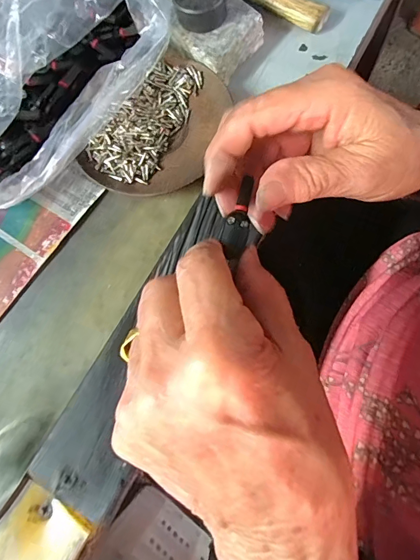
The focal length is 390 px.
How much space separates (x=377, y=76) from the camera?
3.241 ft

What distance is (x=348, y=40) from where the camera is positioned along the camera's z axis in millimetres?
276

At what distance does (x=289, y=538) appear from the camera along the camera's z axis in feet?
0.46

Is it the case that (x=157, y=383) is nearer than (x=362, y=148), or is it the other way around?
(x=157, y=383)

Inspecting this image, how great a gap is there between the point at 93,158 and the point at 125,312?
10.8 centimetres

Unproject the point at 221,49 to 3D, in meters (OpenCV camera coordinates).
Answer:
(0.009, -0.171, 0.255)

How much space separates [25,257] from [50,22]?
171 mm

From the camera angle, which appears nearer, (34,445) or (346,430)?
(34,445)

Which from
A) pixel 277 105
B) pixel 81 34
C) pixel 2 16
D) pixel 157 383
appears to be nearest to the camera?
pixel 157 383

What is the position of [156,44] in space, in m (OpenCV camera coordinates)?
(-0.040, -0.180, 0.266)

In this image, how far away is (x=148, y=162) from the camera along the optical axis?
0.857ft

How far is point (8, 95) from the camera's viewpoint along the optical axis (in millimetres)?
246

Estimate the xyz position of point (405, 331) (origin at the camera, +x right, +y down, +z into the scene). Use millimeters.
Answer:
(133, 29, 266)

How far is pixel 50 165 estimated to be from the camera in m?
0.25

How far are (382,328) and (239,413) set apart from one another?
0.687 ft

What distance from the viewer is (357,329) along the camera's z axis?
309mm

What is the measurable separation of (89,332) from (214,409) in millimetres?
150

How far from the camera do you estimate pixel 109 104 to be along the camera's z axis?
0.881 ft

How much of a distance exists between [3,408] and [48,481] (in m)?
0.05

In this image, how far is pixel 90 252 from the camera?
267mm

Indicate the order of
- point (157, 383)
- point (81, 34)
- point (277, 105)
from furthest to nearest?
point (81, 34) > point (277, 105) > point (157, 383)

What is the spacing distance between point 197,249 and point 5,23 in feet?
0.68

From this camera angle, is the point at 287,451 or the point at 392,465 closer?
the point at 287,451
